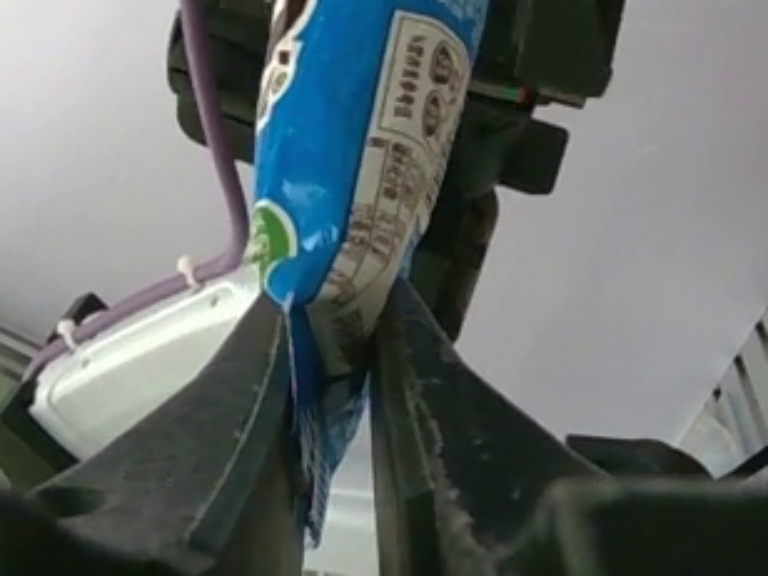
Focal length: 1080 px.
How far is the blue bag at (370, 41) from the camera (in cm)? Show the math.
Physical size ≈ 2.6 cm
Endpoints: (274, 16), (469, 68)
Size in the image = √((469 − 274)² + (68 − 16)²) = 202 px
Depth = focal length × physical size ÷ size in the image = 1080 × 2.6 ÷ 202 = 13.9 cm
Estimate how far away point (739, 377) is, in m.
0.759
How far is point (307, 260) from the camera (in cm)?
12.8
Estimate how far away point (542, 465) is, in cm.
8.4
